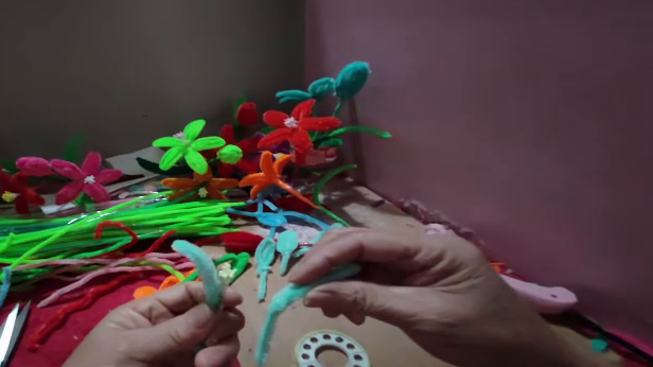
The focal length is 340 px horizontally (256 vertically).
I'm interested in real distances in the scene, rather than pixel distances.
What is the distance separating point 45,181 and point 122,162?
116mm

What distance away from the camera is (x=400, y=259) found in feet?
0.56

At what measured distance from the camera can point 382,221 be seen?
44.1 cm

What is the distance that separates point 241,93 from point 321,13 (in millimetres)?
181

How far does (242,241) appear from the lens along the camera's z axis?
0.36 metres

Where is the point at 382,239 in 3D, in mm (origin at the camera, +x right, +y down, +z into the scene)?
(24, 35, 171)

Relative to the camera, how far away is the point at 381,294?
16.5cm

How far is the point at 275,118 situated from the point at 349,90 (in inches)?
3.44

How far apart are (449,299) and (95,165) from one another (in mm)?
402

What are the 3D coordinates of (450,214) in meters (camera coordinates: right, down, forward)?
(0.126, 0.046, 0.418)

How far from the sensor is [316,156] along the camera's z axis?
0.44 meters

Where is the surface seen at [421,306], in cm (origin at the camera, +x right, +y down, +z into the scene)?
(3.9, 7.1, 16.2)

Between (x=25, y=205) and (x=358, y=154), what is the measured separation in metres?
0.45

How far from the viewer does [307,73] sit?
52.9 centimetres

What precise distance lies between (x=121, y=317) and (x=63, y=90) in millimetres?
757

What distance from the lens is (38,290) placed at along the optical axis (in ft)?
0.91

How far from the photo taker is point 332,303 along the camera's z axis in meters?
0.16

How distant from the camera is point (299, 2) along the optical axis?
0.48m
